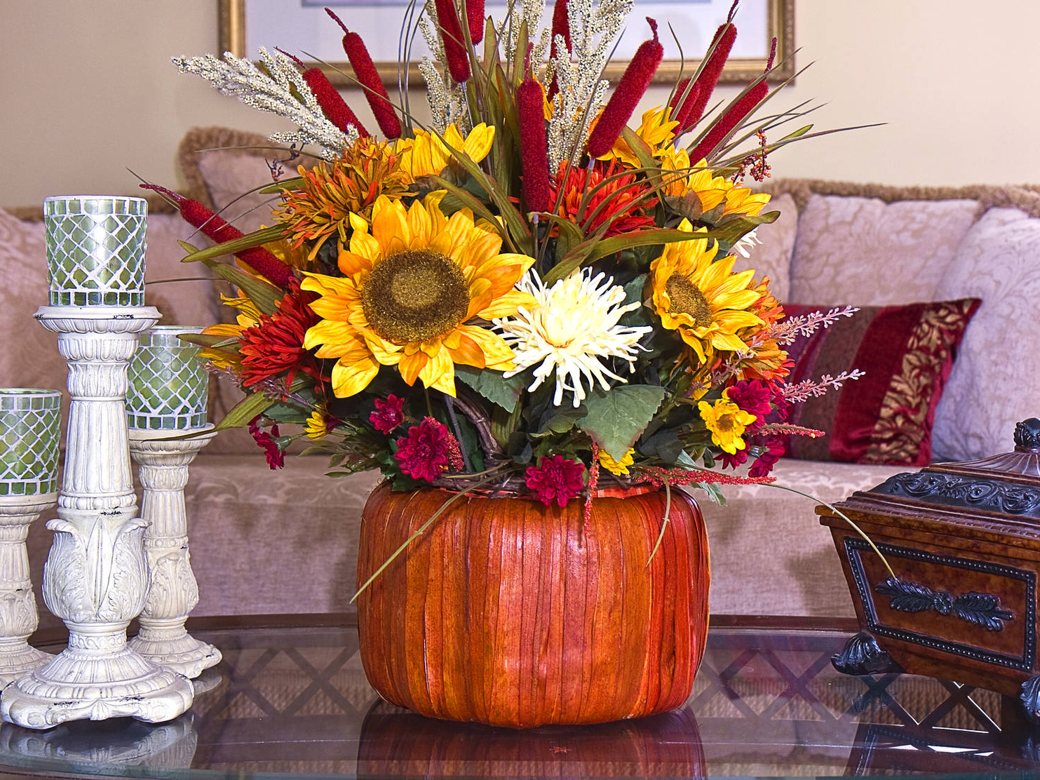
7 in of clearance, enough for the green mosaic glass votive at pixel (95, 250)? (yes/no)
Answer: yes
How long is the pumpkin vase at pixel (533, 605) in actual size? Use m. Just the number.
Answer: 0.225
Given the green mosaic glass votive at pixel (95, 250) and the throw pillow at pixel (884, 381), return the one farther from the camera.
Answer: throw pillow
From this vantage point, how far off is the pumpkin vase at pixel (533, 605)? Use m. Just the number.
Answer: 1.171
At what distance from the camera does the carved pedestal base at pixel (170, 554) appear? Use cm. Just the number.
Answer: 139.6
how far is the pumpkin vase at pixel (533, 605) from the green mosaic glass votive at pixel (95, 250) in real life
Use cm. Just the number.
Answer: 38.5
